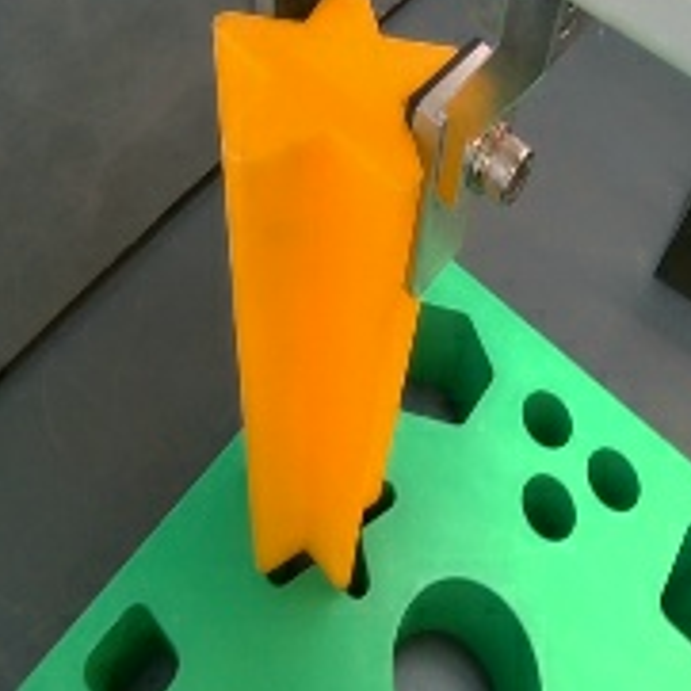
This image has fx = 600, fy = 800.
Distance of the spot at (421, 89) from camera < 7.8cm? Return a boolean. false
Given 41cm, is the spot at (444, 322) nearer the camera than that? Return a boolean. true
Tell me the distance from the viewpoint to the spot at (578, 188). around 40.9cm
Of the spot at (250, 647) and the spot at (353, 192), which one is farther from the camera? the spot at (250, 647)
If I'm looking through this camera, how far away is the spot at (502, 685)? around 24.8cm
What's the as-the-crow-flies distance from the spot at (250, 647) to the spot at (502, 685)? around 10.6cm
